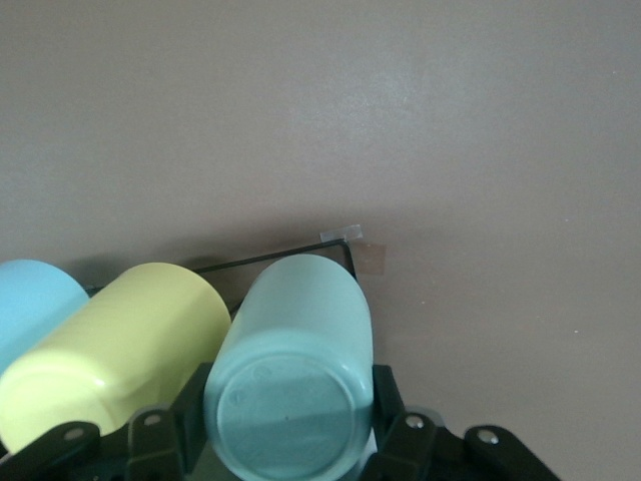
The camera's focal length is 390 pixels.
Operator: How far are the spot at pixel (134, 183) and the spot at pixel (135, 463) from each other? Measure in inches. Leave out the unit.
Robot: 9.3
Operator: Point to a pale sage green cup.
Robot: (294, 377)
